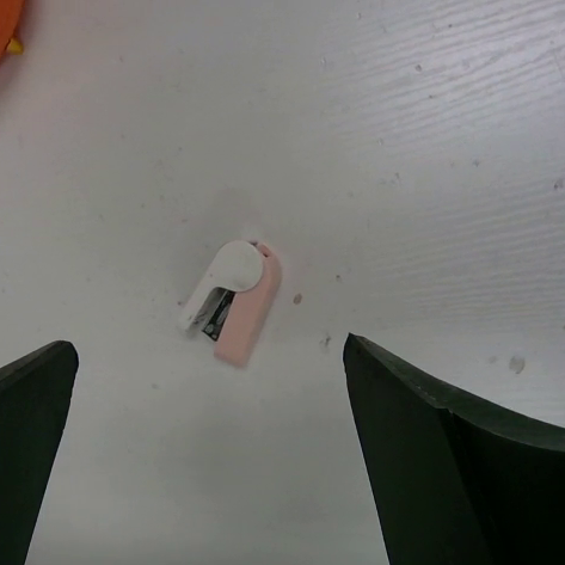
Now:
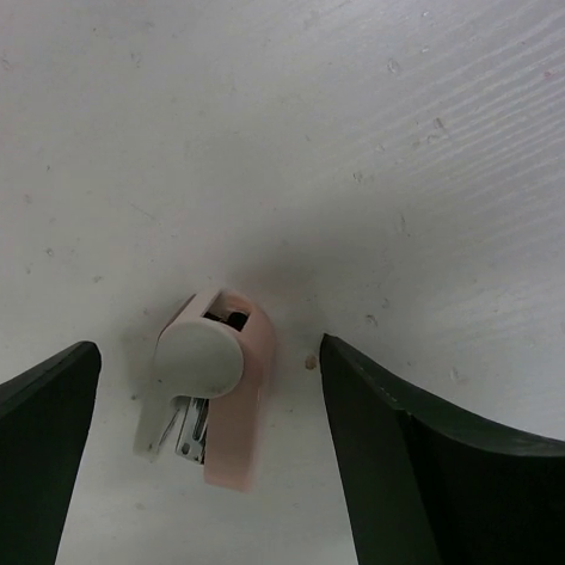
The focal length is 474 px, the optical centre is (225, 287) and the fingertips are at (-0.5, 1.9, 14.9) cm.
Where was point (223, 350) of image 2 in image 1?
[252, 262]
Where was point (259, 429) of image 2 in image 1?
[262, 329]
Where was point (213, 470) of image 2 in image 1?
[222, 346]
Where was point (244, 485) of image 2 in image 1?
[242, 364]
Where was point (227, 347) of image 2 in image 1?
[256, 260]
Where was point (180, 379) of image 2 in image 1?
[223, 275]
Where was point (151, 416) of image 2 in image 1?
[196, 299]
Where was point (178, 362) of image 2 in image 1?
[225, 264]
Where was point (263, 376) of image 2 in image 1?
[269, 294]
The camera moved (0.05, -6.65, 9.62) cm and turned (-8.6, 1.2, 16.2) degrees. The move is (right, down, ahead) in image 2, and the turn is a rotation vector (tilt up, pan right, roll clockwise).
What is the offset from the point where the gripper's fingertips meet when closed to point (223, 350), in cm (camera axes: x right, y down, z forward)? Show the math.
Same point in image 1: (252, 262)
Lens distortion: small
Corrected for the turn = (252, 262) rotated by (8.6, -1.2, -16.2) degrees = (224, 185)
Shift in y = 185 - 350 = -165 px
Pixels from centre = 185 - 287 = -102 px
Depth = (focal length * move down - pixels from centre * move ahead) / shift = (474 * (-6.65) - (-102) * 9.62) / (-165) = (-3152.1 - (-981.24)) / (-165) = -2170.86 / (-165) = 13.2 cm
Right of the camera = (x - centre x) * depth / focal length = (223 - 225) * 13.2 / 474 = -0.1 cm
Down from the camera = (y - centre y) * depth / focal length = (350 - 287) * 13.2 / 474 = 1.8 cm
From the fingertips = (right, down, depth) - fingertips = (-0.1, 1.8, 13.2) - (-0.5, 1.9, 14.9) = (0.4, -0.1, -1.7) cm
If I closed now, would that point be between the fingertips? maybe
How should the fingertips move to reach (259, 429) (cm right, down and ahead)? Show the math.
Same point in image 1: (262, 329)
Lens distortion: small
Corrected for the turn = (262, 329) rotated by (8.6, -1.2, -16.2) degrees = (252, 248)
Shift in y = 248 - 429 = -181 px
Pixels from centre = 248 - 287 = -39 px
Depth = (focal length * move down - pixels from centre * move ahead) / shift = (474 * (-6.65) - (-39) * 9.62) / (-181) = (-3152.1 - (-375.18)) / (-181) = -2776.92 / (-181) = 15.3 cm
Right of the camera = (x - centre x) * depth / focal length = (259 - 225) * 15.3 / 474 = 1.1 cm
Down from the camera = (y - centre y) * depth / focal length = (429 - 287) * 15.3 / 474 = 4.6 cm
From the fingertips = (right, down, depth) - fingertips = (1.1, 4.6, 15.3) - (-0.5, 1.9, 14.9) = (1.6, 2.7, 0.4) cm
If I closed now, would that point be between the fingertips? no
